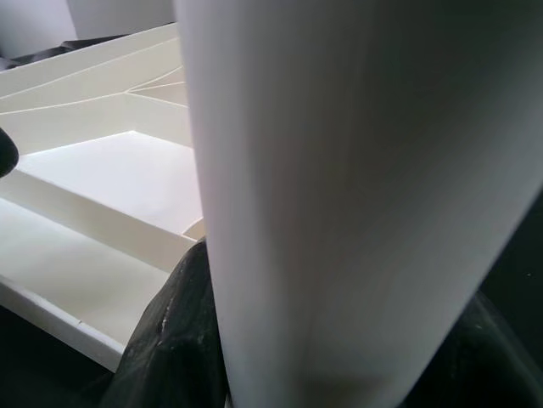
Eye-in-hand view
Report the depth value at point (108, 259). Tell me briefly.
Close to 165 millimeters.
Distance of point (293, 52) from the lens? Tell me briefly.
Somewhere near 44 millimeters.
Say how much deeper point (108, 287) sits than point (165, 297). Tell me briefly.
Point (108, 287) sits 87 millimeters further back.
distance from camera to point (188, 256)? Tell me briefly.
Looks like 70 millimeters.
Compute the depth of point (501, 100) in camera coordinates. Tell me briefly.
It's roughly 45 millimeters from the lens.
